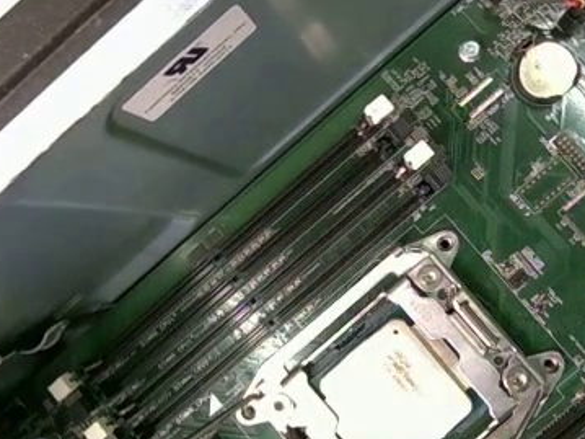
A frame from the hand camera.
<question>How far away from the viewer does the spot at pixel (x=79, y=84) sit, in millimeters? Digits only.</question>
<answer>92</answer>
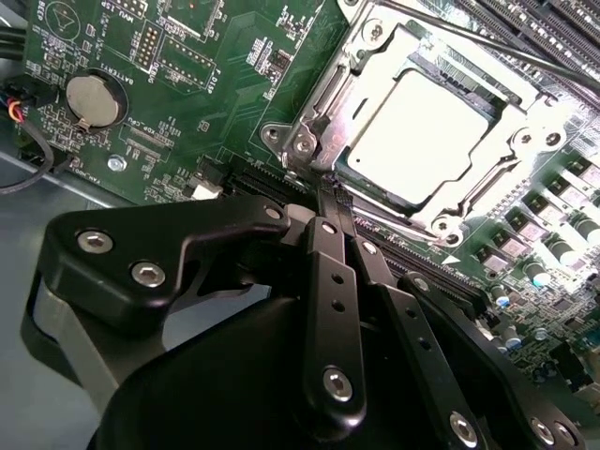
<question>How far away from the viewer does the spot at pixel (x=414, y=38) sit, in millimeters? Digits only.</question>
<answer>122</answer>
